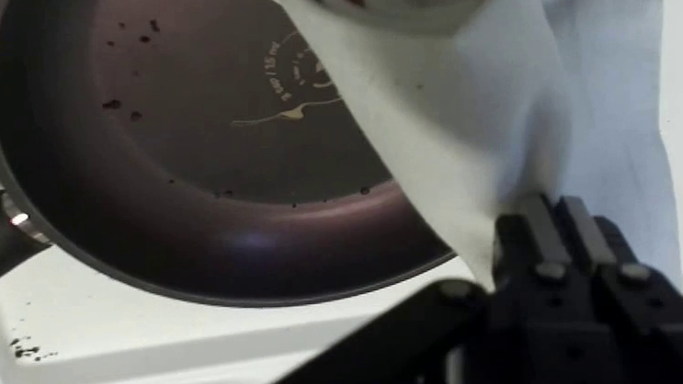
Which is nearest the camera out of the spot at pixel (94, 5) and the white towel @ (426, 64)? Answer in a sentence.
The spot at pixel (94, 5) and the white towel @ (426, 64) differ in depth, and the closer of them is the white towel @ (426, 64).
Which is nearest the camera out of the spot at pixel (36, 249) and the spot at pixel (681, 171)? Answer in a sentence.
The spot at pixel (36, 249) and the spot at pixel (681, 171) differ in depth, and the closer of them is the spot at pixel (36, 249).
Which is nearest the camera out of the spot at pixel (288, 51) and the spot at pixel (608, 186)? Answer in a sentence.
The spot at pixel (288, 51) and the spot at pixel (608, 186) differ in depth, and the closer of them is the spot at pixel (608, 186).
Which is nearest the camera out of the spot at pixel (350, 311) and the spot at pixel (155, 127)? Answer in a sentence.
The spot at pixel (350, 311) and the spot at pixel (155, 127) differ in depth, and the closer of them is the spot at pixel (155, 127).
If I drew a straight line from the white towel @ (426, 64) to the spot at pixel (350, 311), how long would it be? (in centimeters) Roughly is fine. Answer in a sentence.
The Euclidean distance from the white towel @ (426, 64) to the spot at pixel (350, 311) measures 44 centimeters.
